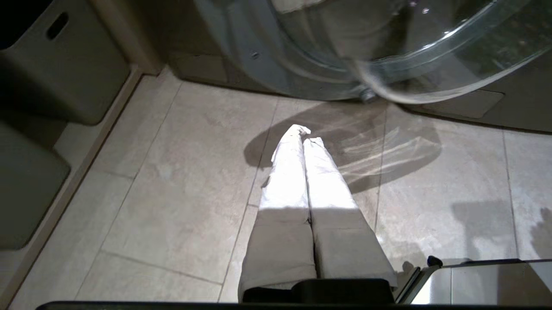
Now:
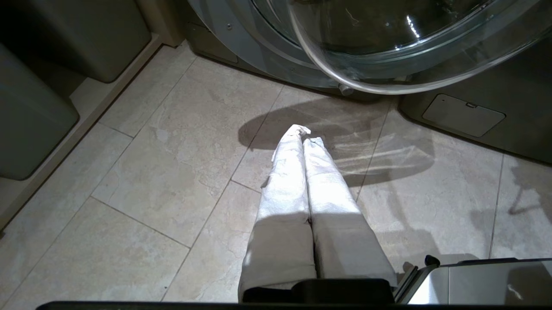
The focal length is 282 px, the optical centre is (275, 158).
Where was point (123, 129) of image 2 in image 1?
[121, 171]
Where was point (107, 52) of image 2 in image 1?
[89, 94]
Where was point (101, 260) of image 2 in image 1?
out of view
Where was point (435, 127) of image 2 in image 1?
[435, 115]
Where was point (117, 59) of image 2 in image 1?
[101, 99]
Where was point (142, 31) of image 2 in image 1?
[120, 64]
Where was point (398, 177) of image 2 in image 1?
[412, 170]
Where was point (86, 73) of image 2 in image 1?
[68, 118]
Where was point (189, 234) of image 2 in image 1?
[218, 270]
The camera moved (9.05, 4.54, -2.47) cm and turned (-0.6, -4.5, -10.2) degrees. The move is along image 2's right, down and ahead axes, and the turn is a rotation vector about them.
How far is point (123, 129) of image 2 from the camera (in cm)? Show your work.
Match in image 1: (121, 171)
Lens distortion: small
Without the rotation = (121, 171) rotated by (0.6, 4.5, 10.2) degrees = (149, 143)
Disparity in x = 149 - 123 = 26 px
Pixels from centre = 149 - 275 = -126 px
Depth = (focal length × move right - pixels from centre × move ahead) / disparity = (282 × 9.05 - (-126) × (-2.47)) / 26 = (2552.1 - 311.22) / 26 = 2240.88 / 26 = 86.2 cm
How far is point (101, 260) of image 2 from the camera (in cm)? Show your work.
Match in image 1: out of view, so can't triangulate
Depth ≈ 71.0 cm
